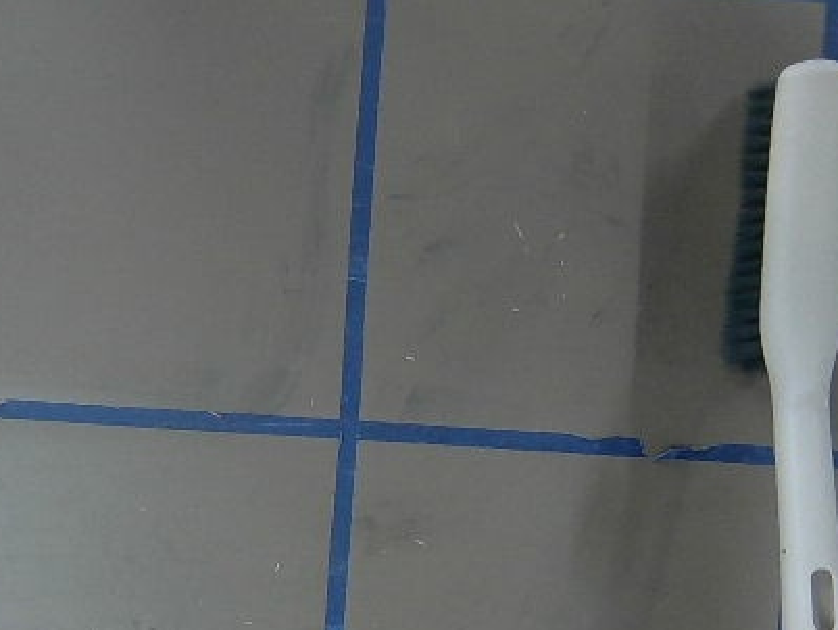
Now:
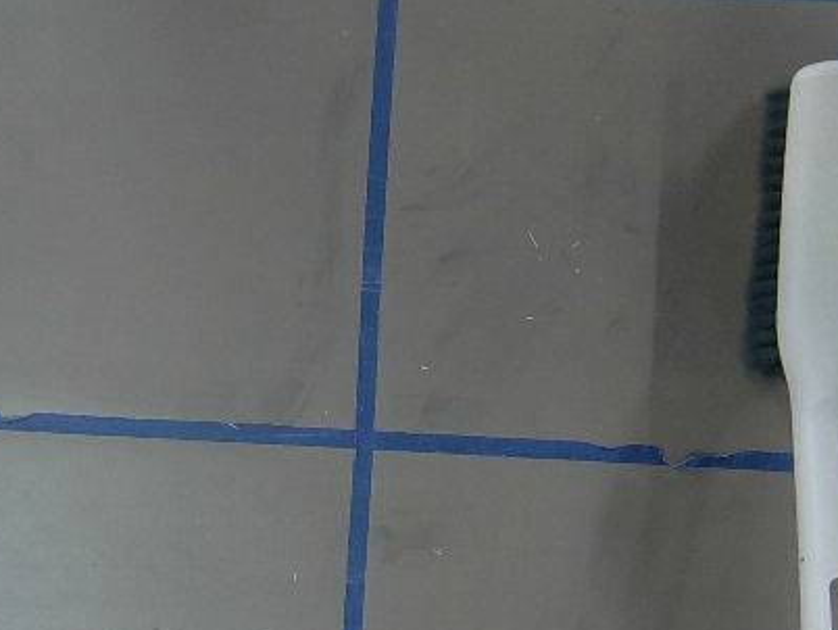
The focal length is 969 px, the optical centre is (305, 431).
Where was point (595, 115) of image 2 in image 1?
[581, 108]
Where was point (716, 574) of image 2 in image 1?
[693, 565]
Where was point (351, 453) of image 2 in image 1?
[335, 443]
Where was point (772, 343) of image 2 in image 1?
[754, 338]
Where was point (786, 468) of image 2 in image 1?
[766, 461]
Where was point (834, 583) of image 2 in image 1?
[815, 574]
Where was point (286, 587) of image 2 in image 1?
[268, 578]
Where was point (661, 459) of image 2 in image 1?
[642, 451]
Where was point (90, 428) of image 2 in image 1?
[68, 416]
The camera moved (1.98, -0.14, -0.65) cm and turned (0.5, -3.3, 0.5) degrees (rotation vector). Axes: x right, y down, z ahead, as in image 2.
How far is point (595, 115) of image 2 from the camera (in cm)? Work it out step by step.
Match in image 1: (581, 108)
Lens distortion: small
Corrected for the turn = (581, 108) rotated by (-0.5, 3.3, -0.5) degrees = (639, 109)
Parallax in x = 639 - 595 = 44 px
Pixels from centre = 639 - 305 = 334 px
Depth = (focal length * move right - pixels from centre * move ahead) / parallax = (969 * 1.98 - 334 * (-0.65)) / 44 = (1918.62 - (-217.1)) / 44 = 2135.72 / 44 = 48.5 cm
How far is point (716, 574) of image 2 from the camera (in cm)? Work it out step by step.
Match in image 1: (693, 565)
Lens distortion: small
Corrected for the turn = (693, 565) rotated by (-0.5, 3.3, -0.5) degrees = (761, 573)
Parallax in x = 761 - 716 = 45 px
Pixels from centre = 761 - 305 = 456 px
Depth = (focal length * move right - pixels from centre * move ahead) / parallax = (969 * 1.98 - 456 * (-0.65)) / 45 = (1918.62 - (-296.4)) / 45 = 2215.02 / 45 = 49.2 cm
